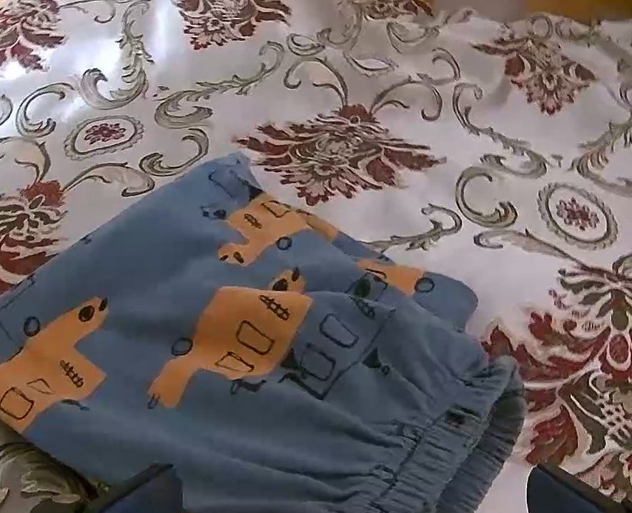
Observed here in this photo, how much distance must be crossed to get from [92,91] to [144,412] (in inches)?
15.18

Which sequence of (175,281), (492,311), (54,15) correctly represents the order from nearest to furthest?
(175,281) → (492,311) → (54,15)

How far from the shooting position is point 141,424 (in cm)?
18.8

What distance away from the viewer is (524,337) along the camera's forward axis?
0.258 m

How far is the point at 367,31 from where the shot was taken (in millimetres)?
592

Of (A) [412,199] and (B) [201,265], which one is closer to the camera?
(B) [201,265]

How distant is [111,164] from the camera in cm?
39.6

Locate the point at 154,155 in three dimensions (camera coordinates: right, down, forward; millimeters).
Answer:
(-133, -86, 425)

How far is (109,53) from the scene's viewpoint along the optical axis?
0.513 metres

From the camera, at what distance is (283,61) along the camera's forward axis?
54.9 centimetres

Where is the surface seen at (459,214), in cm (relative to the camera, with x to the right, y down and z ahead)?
(10.1, -3.1, 37.2)

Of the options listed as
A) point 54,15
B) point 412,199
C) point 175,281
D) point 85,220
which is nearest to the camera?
point 175,281

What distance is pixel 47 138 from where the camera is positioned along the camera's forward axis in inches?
16.45

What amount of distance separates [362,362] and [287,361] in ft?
0.098

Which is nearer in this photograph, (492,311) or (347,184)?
(492,311)

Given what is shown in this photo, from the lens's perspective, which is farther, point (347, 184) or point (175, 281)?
point (347, 184)

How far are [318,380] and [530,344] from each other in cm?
12.0

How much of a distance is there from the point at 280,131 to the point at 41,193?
211mm

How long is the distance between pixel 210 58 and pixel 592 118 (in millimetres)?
409

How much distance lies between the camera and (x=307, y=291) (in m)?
0.236

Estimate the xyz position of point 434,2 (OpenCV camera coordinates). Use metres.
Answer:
(0.179, -0.415, 0.777)

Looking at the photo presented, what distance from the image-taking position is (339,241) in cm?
29.8

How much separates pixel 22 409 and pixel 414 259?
218 millimetres
